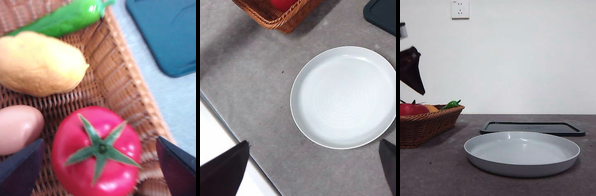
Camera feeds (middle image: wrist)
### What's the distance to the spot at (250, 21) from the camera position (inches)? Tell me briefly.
From the viewpoint of this photo, the spot at (250, 21) is 20.9 in away.

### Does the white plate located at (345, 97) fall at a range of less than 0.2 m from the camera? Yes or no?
no

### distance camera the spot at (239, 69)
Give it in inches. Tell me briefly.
Looking through the camera, the spot at (239, 69) is about 19.0 in away.

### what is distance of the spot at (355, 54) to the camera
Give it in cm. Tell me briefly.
The camera is separated from the spot at (355, 54) by 37.9 cm.

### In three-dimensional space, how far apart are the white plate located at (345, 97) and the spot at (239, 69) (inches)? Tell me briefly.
Between the white plate located at (345, 97) and the spot at (239, 69), the distance is 9.9 in.

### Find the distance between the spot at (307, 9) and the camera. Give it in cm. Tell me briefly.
From the viewpoint of this photo, the spot at (307, 9) is 44.9 cm away.

